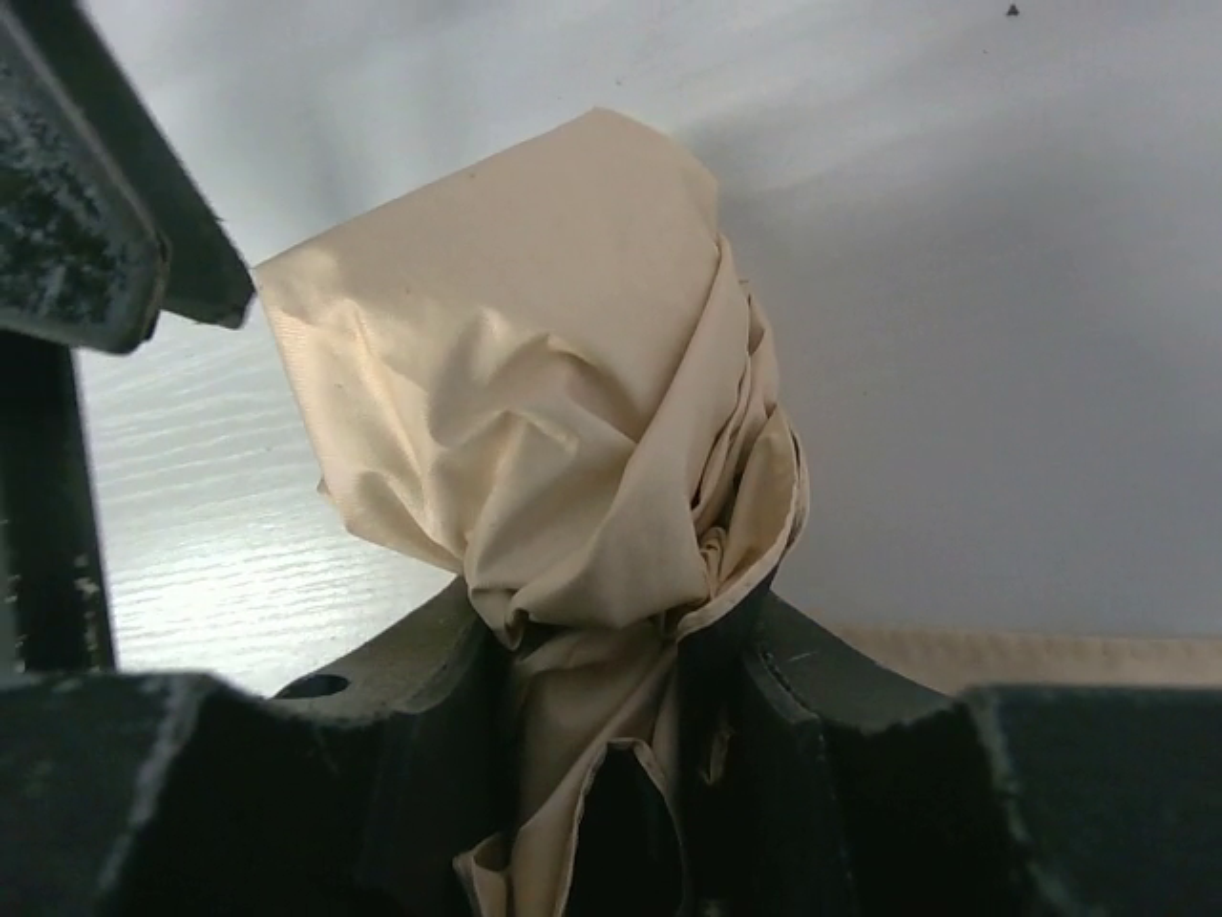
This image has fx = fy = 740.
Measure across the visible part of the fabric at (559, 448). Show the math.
Real size ≈ 9.0 cm
Edge pixels: (462, 173), (675, 772)
Size in pixels = √((675 − 462)² + (772 − 173)²) = 636 px
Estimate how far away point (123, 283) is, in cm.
8.1
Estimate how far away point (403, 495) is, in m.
0.10
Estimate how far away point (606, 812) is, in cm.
9.7
